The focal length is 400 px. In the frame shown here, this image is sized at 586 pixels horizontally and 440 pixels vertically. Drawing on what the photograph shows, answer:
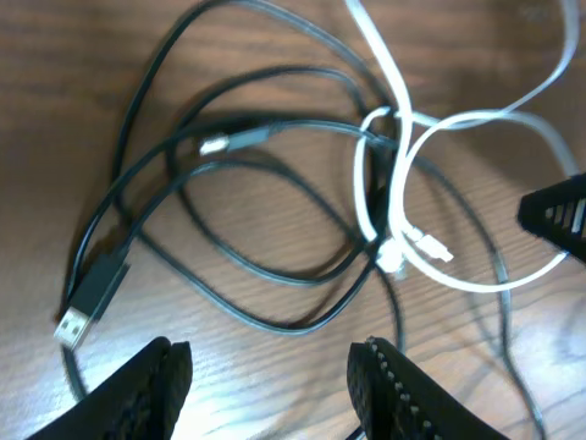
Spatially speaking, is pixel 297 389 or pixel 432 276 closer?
pixel 297 389

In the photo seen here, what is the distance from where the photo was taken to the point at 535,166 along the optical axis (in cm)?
30.4

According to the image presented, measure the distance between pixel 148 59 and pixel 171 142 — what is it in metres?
0.041

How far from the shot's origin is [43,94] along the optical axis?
164 mm

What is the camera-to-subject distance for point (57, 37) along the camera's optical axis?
0.551 feet

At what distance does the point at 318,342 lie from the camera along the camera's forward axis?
0.217 metres

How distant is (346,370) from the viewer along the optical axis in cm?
8.3

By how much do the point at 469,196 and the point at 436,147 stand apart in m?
0.042

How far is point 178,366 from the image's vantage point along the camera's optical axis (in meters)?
0.076

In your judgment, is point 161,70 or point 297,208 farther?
point 297,208

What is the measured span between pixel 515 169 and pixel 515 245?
55 millimetres

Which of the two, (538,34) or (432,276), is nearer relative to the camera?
(432,276)

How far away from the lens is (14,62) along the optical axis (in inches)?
6.30

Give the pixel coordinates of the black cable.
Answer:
(101, 284)

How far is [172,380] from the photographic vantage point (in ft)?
0.229

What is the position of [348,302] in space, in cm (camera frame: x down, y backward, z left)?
(4.6, -22.5, -3.1)

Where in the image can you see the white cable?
(397, 196)

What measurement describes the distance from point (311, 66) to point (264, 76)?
0.030m

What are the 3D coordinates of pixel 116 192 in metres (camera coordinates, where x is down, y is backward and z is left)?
(-0.012, -0.173, 0.079)
